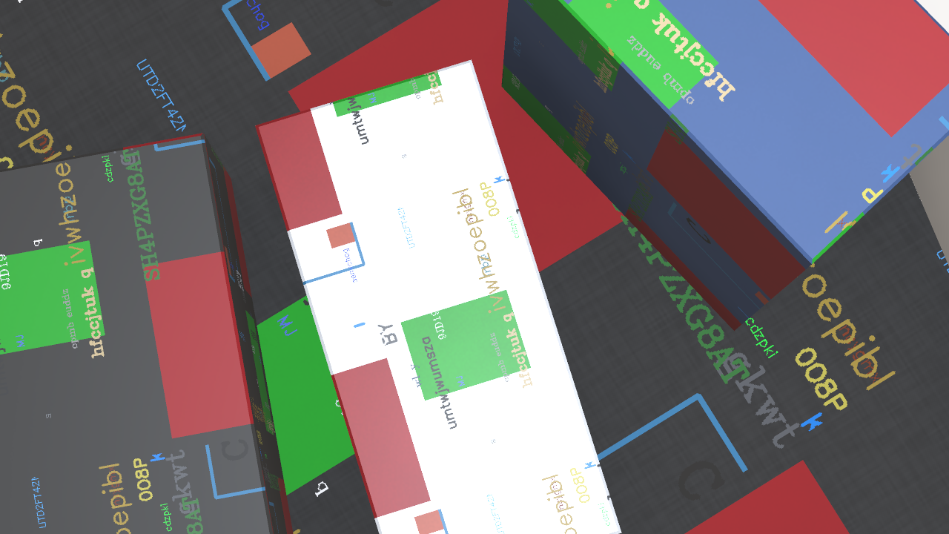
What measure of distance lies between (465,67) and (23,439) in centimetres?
15.2

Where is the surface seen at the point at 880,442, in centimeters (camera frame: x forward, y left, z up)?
(67.6, -12.0, -5.2)

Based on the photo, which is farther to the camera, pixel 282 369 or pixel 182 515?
pixel 282 369

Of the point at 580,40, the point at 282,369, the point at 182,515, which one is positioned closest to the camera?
the point at 580,40

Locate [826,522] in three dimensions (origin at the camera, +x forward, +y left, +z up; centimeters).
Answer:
(67.3, -10.3, -7.5)

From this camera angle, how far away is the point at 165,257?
1.989 ft

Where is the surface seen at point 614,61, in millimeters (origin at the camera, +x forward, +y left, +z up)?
(536, -33, 48)

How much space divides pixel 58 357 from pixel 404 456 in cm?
9.5

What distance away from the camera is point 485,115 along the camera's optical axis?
61.1cm

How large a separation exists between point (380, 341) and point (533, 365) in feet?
0.133

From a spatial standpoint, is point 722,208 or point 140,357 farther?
point 140,357

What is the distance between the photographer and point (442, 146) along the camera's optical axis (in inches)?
24.00

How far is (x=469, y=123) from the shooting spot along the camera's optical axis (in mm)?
610

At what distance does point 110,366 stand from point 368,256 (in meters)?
0.073

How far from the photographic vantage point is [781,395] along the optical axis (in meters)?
0.678

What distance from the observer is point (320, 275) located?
23.82 inches

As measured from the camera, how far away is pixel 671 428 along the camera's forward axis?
0.676m

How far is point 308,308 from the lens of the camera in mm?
680

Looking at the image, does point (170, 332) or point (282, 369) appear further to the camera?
point (282, 369)

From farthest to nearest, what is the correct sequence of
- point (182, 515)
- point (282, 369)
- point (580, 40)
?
point (282, 369) > point (182, 515) > point (580, 40)

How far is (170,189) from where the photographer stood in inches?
23.96

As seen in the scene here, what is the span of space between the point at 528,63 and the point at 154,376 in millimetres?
132

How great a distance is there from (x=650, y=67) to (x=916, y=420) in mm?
193
